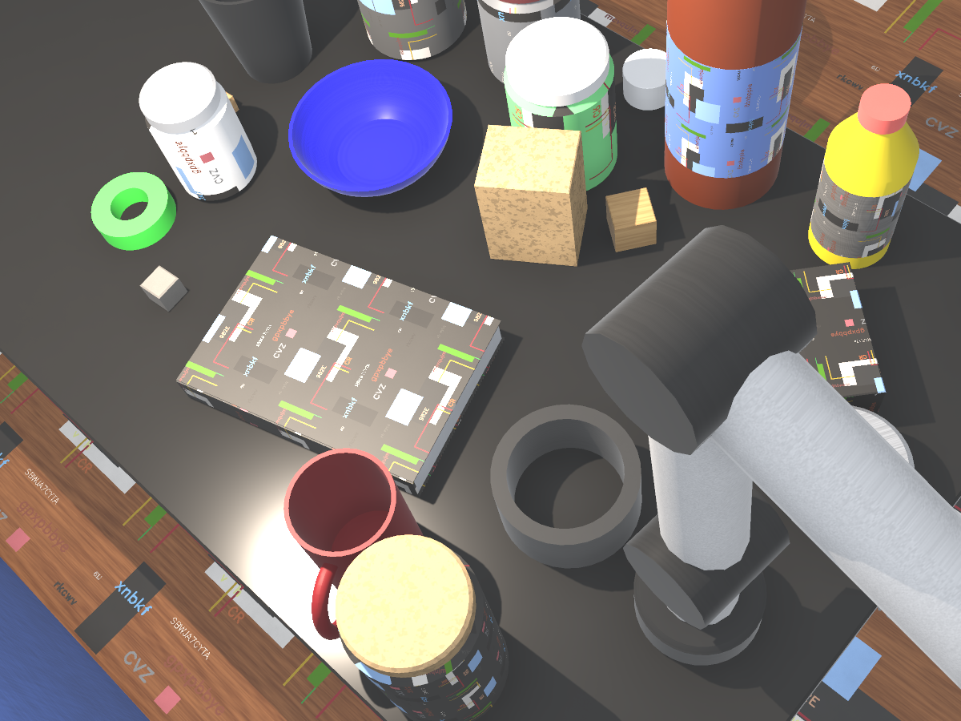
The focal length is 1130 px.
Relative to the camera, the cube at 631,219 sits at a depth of 83.3 centimeters.
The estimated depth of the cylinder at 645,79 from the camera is 89.8 centimeters.
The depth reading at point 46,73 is 102.7 centimeters.
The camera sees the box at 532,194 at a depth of 78.4 centimeters.
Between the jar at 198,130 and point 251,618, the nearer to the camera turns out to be the jar at 198,130.
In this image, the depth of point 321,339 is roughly 82.6 centimeters.
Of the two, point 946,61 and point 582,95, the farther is point 946,61.
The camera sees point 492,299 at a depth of 85.4 centimeters.
